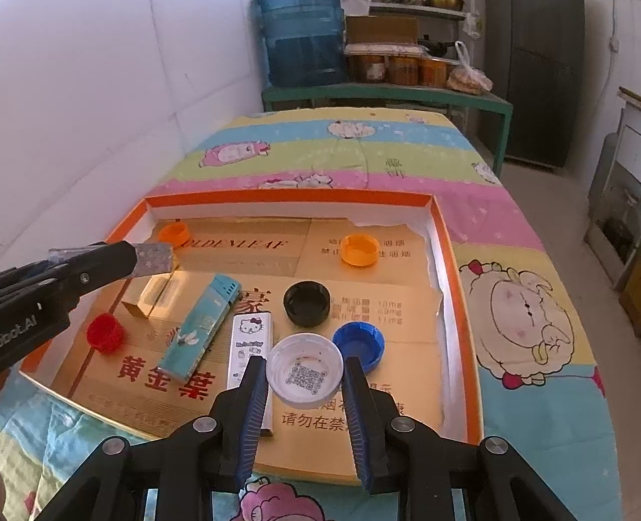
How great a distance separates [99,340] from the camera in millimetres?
184

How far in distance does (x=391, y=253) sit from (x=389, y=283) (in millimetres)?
33

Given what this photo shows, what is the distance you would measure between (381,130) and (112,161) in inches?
17.25

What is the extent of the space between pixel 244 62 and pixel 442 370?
88.1cm

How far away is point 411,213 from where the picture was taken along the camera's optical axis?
270 mm

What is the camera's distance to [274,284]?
0.23 metres

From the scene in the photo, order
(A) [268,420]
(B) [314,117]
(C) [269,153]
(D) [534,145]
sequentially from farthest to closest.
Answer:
(D) [534,145] → (B) [314,117] → (C) [269,153] → (A) [268,420]

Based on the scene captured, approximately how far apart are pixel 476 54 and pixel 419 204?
1.96m

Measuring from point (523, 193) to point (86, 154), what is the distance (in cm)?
179.7

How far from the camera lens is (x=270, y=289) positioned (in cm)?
22.2

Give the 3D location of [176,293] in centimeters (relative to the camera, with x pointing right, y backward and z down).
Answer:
(-11.3, -22.4, 2.4)

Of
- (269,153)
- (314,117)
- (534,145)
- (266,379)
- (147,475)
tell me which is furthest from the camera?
(534,145)

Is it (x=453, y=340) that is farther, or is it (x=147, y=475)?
(x=453, y=340)

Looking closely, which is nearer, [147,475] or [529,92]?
[147,475]

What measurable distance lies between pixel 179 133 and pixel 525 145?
2.00 m

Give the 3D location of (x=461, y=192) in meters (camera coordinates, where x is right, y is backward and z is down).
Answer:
(0.168, -0.335, -0.083)

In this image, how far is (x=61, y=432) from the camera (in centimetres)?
13.3

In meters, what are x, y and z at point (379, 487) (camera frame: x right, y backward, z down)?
(0.016, -0.062, 0.057)

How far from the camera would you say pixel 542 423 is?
0.437 ft

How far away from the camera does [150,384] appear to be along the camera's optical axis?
0.17 meters

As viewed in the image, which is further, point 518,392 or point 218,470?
point 518,392

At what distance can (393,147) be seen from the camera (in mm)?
446

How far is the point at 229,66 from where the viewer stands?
0.64 metres
